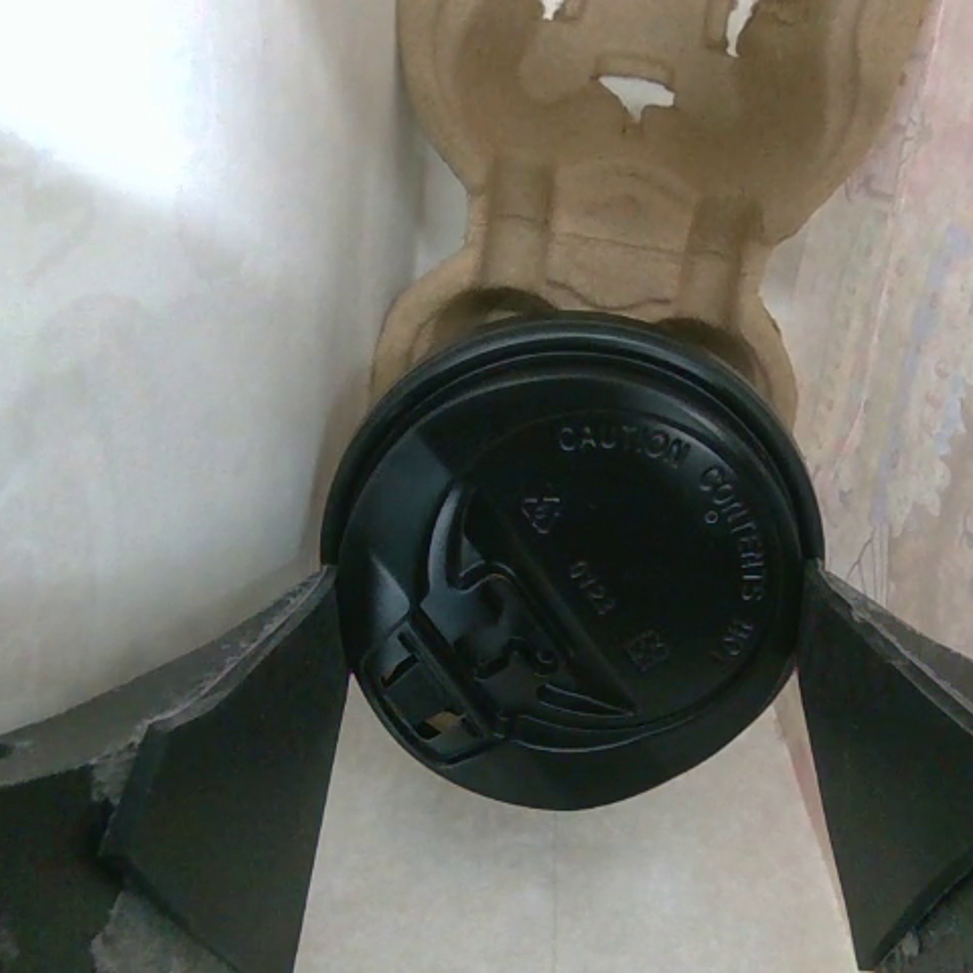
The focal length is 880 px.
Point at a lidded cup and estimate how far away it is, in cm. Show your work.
Location: (580, 558)
Edges: (566, 319), (566, 809)
Size in the image = 809 - 319 = 490 px
Actual size: about 8.4 cm
Distance = focal length * actual size / size in the image = 880 * 8.4 / 490 = 15.1 cm
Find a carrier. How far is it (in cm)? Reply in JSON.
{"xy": [621, 142], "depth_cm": 15.7}
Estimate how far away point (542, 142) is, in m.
0.16
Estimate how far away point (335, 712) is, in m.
0.13
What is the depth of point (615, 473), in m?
0.14
